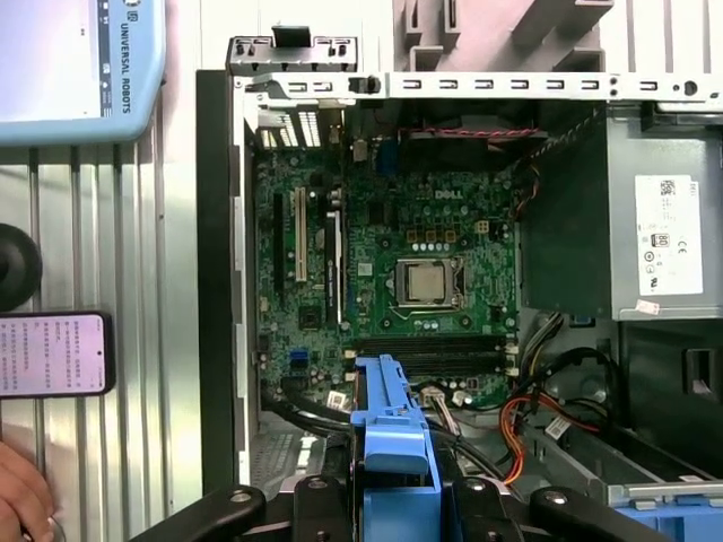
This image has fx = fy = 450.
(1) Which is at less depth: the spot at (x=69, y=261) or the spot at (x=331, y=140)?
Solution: Closer: the spot at (x=331, y=140)
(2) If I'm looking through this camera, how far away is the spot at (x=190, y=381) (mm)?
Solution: About 431 mm from the camera.
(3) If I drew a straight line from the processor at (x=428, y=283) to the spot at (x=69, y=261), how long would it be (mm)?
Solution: Best guess: 344 mm.
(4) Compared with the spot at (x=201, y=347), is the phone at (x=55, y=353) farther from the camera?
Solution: Yes.
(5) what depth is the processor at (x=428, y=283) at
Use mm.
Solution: About 416 mm from the camera.
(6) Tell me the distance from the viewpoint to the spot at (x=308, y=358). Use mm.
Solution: I'd say 414 mm.
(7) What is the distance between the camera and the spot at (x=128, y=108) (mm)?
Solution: It's 388 mm away.
